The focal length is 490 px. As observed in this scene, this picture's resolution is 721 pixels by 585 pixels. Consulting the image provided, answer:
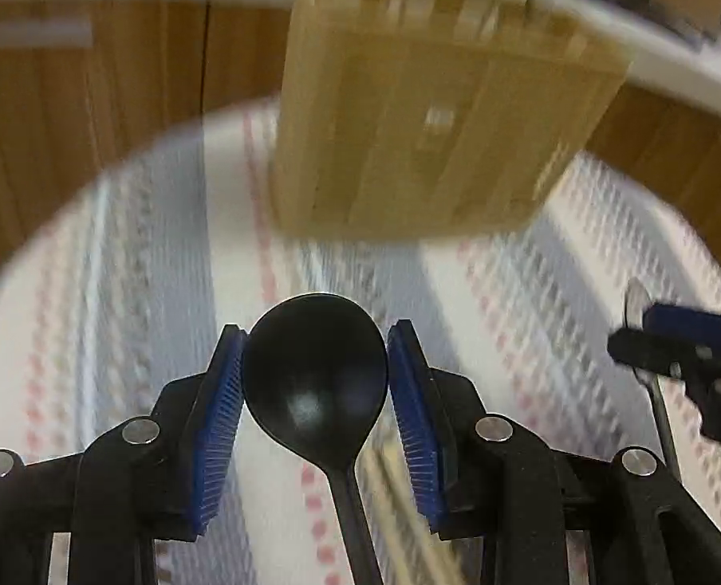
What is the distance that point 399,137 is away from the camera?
0.230 metres

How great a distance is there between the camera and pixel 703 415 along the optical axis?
129 mm

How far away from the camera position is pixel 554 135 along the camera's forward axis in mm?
255

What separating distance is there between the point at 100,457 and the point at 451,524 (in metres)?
0.059

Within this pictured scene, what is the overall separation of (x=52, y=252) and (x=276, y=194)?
0.136 meters

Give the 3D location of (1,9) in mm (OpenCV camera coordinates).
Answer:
(-316, -239, 290)

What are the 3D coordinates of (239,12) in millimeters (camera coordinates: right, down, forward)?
(-100, -235, 355)

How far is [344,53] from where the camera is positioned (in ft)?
0.602

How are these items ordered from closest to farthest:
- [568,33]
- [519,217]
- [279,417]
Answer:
[279,417], [568,33], [519,217]

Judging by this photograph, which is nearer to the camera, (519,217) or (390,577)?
(390,577)

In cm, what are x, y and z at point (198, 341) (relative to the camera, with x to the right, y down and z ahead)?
(-7.9, 2.6, 23.1)

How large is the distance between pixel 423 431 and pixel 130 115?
457mm

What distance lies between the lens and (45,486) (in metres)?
0.066

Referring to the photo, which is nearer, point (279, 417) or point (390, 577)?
point (279, 417)

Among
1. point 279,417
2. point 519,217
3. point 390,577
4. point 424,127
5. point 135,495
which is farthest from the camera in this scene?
point 519,217

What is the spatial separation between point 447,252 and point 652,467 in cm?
23.9

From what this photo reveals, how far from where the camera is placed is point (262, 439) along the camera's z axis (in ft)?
0.699

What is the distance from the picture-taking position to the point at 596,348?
28.7cm

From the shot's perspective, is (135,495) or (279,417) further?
(279,417)

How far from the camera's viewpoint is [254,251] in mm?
269

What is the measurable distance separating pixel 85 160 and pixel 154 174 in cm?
25.2

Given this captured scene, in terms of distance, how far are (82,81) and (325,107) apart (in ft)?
1.056

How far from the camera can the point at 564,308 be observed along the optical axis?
301 mm
